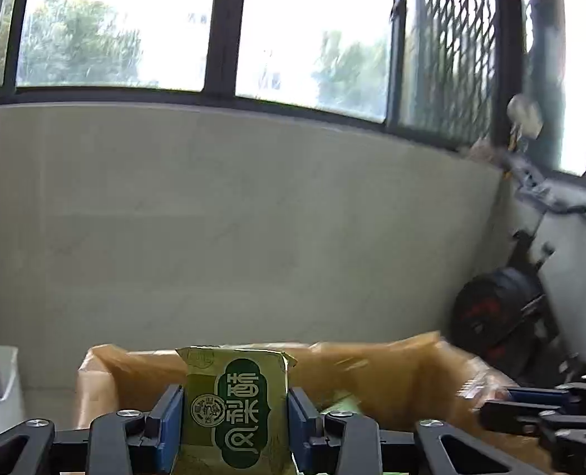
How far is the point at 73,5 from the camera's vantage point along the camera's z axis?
3.667 feet

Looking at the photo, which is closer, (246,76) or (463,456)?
(463,456)

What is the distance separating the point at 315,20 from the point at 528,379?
1596mm

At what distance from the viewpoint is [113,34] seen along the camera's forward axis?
1206mm

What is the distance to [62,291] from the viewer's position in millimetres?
1157

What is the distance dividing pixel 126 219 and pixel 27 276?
0.367 meters

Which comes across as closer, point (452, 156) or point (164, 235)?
point (164, 235)

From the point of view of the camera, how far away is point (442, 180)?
5.499 ft

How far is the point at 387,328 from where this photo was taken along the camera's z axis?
172.7cm

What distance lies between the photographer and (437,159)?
1.645m

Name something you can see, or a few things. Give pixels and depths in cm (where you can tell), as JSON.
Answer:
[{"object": "open cardboard box", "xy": [380, 383], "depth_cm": 33.4}, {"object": "window", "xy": [130, 5]}, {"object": "green packet", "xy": [236, 421], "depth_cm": 12.6}]

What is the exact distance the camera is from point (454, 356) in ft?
1.081

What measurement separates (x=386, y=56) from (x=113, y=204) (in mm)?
1240

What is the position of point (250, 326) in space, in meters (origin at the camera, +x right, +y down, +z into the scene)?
(-0.152, 0.318, 1.467)

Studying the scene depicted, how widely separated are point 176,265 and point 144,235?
145 mm

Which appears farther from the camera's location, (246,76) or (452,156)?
(452,156)

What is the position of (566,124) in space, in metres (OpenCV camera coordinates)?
(1.322, -0.586, 1.635)

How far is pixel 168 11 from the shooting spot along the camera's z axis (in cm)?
126.2
